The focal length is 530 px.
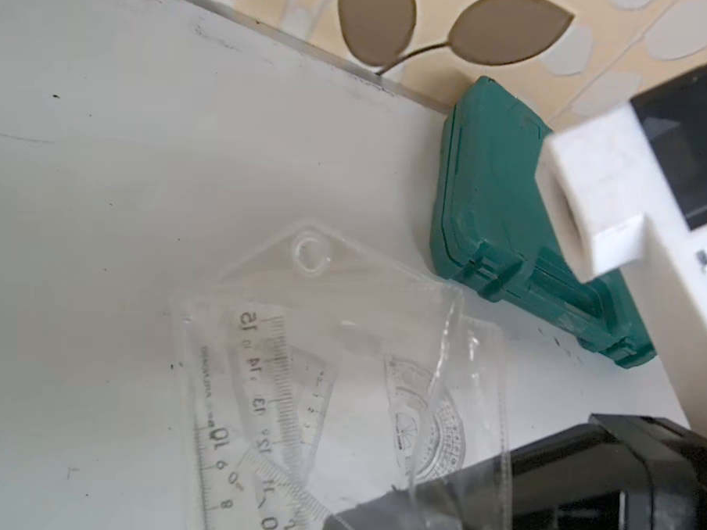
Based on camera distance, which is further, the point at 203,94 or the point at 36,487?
the point at 203,94

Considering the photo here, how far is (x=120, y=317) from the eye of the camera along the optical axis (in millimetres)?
312

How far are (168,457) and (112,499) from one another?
0.028 meters

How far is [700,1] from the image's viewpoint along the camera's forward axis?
1.515 ft

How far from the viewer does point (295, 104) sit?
0.441m

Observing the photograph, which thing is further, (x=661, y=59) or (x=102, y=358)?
(x=661, y=59)

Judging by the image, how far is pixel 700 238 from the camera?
0.102 meters

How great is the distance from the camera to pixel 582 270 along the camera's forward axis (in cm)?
11.9

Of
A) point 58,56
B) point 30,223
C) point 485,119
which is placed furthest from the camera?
point 485,119

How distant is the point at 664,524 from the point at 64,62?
1.293ft

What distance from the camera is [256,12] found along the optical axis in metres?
0.483

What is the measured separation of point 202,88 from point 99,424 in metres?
0.223

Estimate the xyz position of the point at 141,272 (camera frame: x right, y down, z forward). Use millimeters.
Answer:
(-110, 7, 329)

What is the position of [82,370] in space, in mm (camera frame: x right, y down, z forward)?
(-126, 51, 293)

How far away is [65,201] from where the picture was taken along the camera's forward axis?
1.091ft

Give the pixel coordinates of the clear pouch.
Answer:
(448,381)

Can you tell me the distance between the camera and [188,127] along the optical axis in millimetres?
389

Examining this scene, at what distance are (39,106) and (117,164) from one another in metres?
0.045
